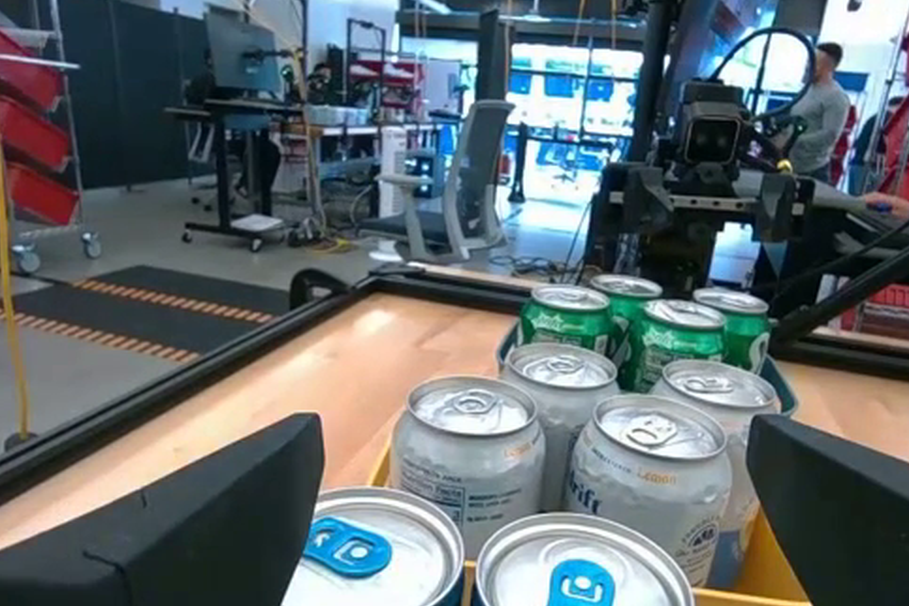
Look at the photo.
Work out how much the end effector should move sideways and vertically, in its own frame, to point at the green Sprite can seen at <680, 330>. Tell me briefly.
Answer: Shift 4.2 inches to the right and 3.0 inches down.
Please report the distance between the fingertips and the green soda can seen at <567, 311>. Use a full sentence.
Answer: The gap between the jaw tips and the green soda can seen at <567, 311> is about 11.6 inches.
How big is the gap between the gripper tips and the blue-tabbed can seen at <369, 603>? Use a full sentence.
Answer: The gap between the jaw tips and the blue-tabbed can seen at <369, 603> is about 2.4 inches.
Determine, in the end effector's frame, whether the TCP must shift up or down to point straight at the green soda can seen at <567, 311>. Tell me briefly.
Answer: Move the gripper down.
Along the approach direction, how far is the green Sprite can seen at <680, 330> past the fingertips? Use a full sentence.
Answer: The axial distance from the jaws to the green Sprite can seen at <680, 330> is 10.6 inches.
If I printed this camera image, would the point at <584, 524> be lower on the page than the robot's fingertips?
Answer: Yes.
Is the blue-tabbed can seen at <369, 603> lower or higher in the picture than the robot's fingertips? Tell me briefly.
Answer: In the picture, the blue-tabbed can seen at <369, 603> appears lower than the robot's fingertips.
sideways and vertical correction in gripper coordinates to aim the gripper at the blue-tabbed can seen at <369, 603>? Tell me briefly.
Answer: It's 1.5 inches to the left and 1.8 inches down.
